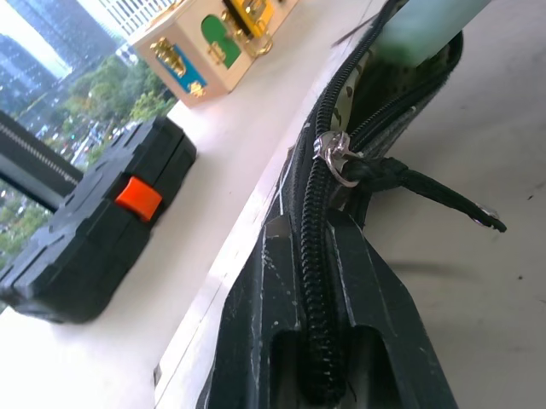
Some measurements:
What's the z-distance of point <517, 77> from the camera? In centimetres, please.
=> about 17.9 cm
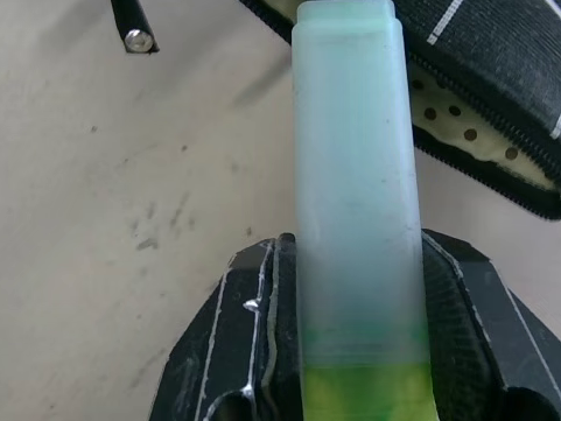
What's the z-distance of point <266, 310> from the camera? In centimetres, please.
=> about 7.0 cm
